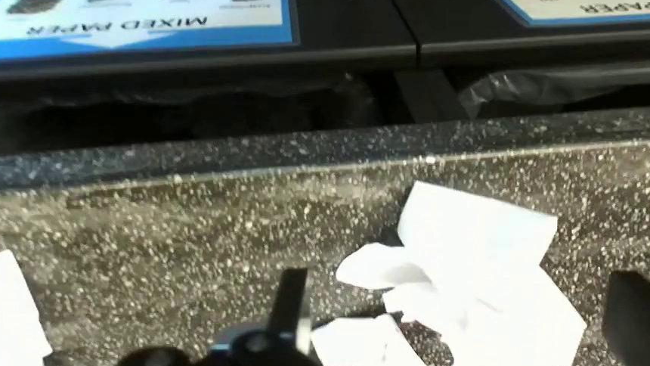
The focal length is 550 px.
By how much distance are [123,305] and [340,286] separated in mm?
124

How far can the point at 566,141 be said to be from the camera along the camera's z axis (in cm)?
28.5

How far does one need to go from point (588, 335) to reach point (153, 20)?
431 millimetres

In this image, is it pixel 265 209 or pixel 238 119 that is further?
pixel 238 119

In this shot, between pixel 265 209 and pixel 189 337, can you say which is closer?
pixel 265 209

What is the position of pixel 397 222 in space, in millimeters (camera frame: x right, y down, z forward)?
(40, 22, 303)

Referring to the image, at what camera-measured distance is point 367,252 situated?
0.31 m

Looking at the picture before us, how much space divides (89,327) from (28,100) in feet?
0.68

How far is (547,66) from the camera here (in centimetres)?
43.6

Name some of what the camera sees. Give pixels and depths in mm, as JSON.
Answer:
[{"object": "paper", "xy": [487, 299], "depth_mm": 267}]

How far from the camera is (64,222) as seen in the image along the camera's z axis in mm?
282

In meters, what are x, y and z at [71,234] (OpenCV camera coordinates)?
(-0.128, 0.026, 0.287)

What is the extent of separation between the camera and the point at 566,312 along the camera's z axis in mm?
265

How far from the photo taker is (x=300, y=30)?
463mm

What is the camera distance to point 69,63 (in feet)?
1.40

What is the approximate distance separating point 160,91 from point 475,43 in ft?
0.82

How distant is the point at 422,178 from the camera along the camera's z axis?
0.940 ft

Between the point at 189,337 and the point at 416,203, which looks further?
the point at 189,337
